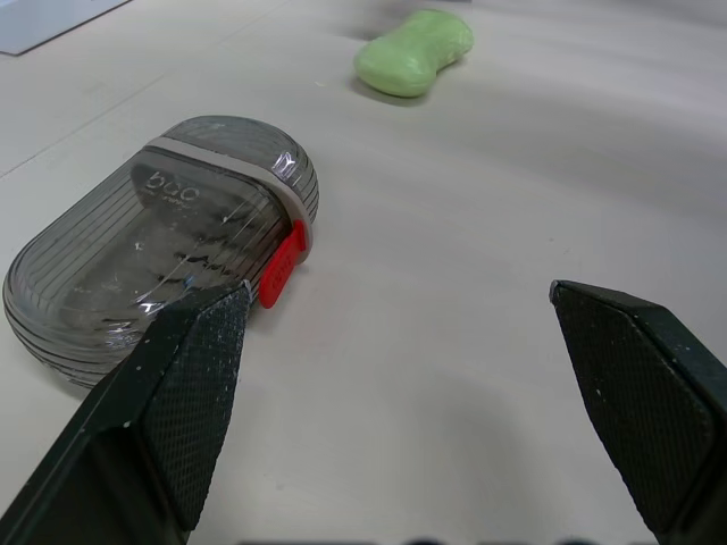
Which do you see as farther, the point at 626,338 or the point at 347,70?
the point at 347,70

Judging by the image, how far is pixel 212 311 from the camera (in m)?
0.080

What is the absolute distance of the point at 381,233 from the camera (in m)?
0.193

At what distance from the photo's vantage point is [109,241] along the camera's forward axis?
0.447ft

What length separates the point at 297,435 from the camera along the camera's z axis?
0.443ft

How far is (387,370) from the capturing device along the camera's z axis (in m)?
0.151

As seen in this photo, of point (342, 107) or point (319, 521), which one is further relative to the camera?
point (342, 107)

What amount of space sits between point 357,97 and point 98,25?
22.9cm

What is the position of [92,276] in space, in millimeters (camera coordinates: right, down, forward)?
(-78, 1, 128)

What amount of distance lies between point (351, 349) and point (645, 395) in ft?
0.335

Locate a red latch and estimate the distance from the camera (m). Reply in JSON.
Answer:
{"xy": [280, 263], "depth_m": 0.150}

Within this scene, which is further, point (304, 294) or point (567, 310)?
point (304, 294)

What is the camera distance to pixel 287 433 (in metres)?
0.136

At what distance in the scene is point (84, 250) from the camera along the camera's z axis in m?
0.134

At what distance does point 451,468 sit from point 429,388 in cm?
2.5

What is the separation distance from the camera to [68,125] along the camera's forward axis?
25.0 centimetres

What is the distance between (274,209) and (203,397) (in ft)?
0.292

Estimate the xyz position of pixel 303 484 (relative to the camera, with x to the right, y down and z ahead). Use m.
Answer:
(-0.017, 0.059, 0.125)
